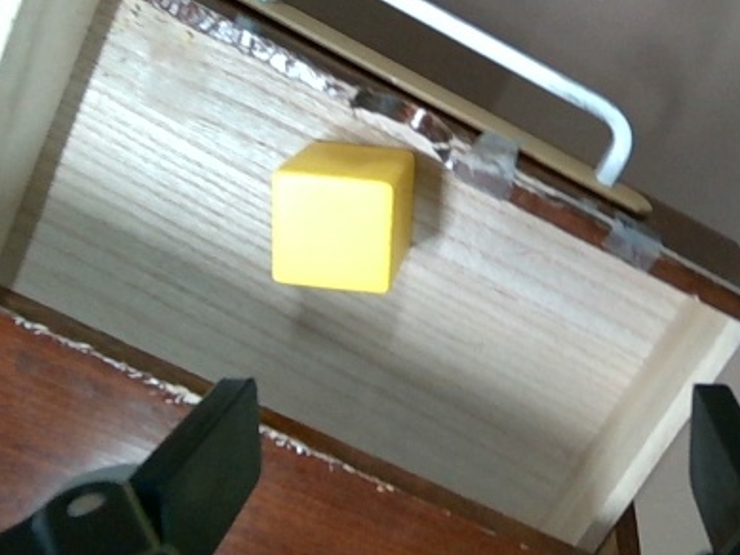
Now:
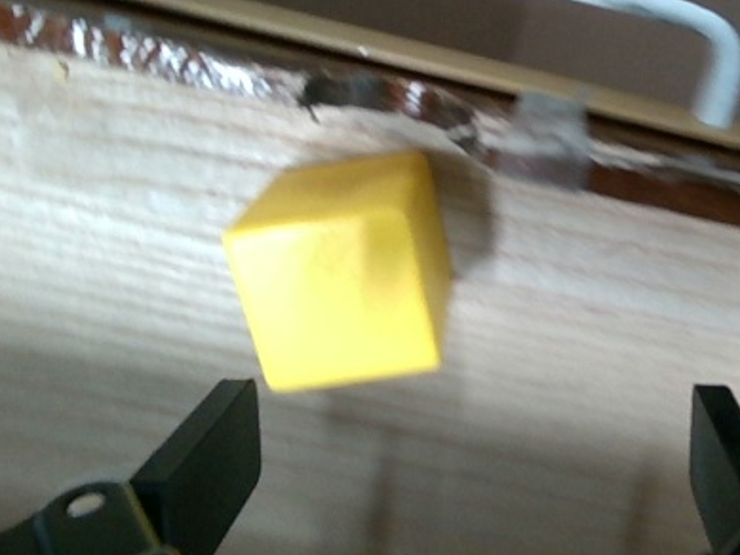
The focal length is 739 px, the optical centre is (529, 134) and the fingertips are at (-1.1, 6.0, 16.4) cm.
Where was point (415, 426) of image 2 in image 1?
[355, 345]
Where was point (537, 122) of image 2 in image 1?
[487, 151]
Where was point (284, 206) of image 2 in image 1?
[314, 163]
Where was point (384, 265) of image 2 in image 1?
[370, 219]
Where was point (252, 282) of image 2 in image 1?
[283, 207]
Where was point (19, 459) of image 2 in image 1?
[68, 295]
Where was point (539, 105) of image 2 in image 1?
[492, 141]
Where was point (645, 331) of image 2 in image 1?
[534, 317]
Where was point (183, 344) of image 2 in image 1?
[210, 244]
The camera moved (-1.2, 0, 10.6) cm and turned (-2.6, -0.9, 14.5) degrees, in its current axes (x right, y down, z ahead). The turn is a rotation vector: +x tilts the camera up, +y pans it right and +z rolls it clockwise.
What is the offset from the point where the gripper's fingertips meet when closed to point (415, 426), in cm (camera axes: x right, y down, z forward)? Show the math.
In image 1: (355, 345)
Lens distortion: small
With the camera's turn undone = (355, 345) rotated by (2.6, 0.9, -14.5) degrees = (422, 344)
Parallax in y = 344 - 426 = -82 px
Pixels from centre = 344 - 134 = 210 px
Depth = (focal length * move down - pixels from centre * move ahead) / parallax = (739 * 0 - 210 * 10.6) / (-82) = (0 - 2226) / (-82) = -2226 / (-82) = 27.1 cm
Right of the camera ≈ -4.2 cm
Down from the camera ≈ 10.9 cm
From the fingertips = (right, down, depth) - fingertips = (-4.2, 10.9, 27.1) - (-1.1, 6.0, 16.4) = (-3.1, 4.9, 10.7) cm
Between the fingers? no
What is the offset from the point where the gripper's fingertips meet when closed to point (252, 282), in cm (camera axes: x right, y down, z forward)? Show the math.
In image 1: (283, 207)
Lens distortion: small
With the camera's turn undone = (283, 207) rotated by (2.6, 0.9, -14.5) degrees = (319, 230)
Parallax in x = 319 - 252 = 67 px
Pixels from centre = 319 - 529 = -210 px
Depth = (focal length * move right - pixels from centre * move ahead) / parallax = (739 * (-1.2) - (-210) * 10.6) / 67 = (-886.8 - (-2226)) / 67 = 1339.2 / 67 = 20.0 cm
Right of the camera = (x - centre x) * depth / focal length = (252 - 529) * 20.0 / 739 = -7.5 cm
Down from the camera = (y - centre y) * depth / focal length = (282 - 134) * 20.0 / 739 = 4.0 cm
From the fingertips = (right, down, depth) - fingertips = (-7.5, 4.0, 20.0) - (-1.1, 6.0, 16.4) = (-6.4, -2.0, 3.6) cm
Between the fingers? no
